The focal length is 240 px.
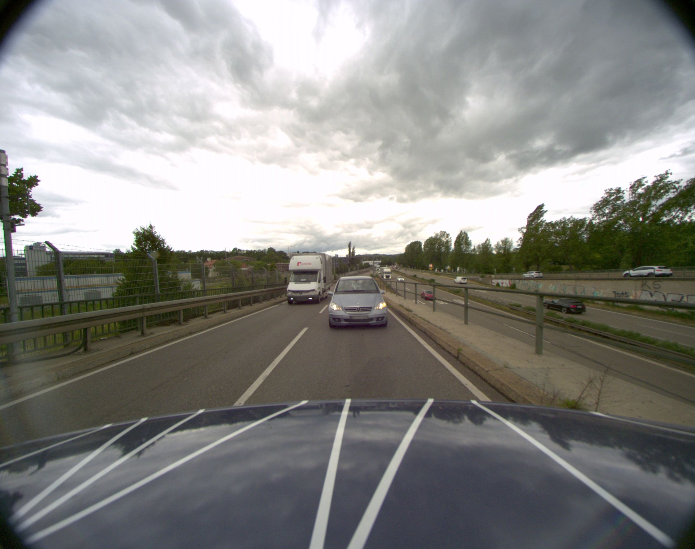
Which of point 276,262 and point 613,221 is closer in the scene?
point 276,262

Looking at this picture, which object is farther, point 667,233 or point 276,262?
point 667,233

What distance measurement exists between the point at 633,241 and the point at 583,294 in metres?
15.9

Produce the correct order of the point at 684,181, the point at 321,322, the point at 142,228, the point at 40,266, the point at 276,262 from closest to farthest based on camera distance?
the point at 40,266 < the point at 321,322 < the point at 142,228 < the point at 276,262 < the point at 684,181

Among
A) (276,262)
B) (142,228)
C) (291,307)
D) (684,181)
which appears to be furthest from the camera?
(684,181)

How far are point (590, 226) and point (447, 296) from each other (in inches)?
1191

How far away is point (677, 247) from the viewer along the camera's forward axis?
109 ft

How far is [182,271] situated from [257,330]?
12.6 feet

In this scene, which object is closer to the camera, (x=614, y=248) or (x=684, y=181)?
(x=684, y=181)

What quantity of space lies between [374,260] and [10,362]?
218 feet

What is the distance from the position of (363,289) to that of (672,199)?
5708 centimetres

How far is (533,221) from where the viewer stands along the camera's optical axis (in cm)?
6666

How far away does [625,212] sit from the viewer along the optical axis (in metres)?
43.5

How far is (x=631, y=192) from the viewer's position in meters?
44.2

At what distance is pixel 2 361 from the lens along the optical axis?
415 cm

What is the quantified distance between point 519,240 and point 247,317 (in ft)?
233

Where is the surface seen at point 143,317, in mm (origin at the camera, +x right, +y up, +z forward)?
(-5181, -1020, 6146)

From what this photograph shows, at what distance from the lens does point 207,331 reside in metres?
7.89

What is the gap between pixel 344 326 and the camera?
6921 mm

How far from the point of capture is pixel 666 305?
26674 millimetres

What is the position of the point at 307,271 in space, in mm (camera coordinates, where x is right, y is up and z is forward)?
(-2536, 328, 15076)

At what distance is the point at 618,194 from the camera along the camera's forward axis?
1729 inches

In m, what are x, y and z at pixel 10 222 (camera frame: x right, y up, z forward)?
(-5.66, 0.91, 4.09)
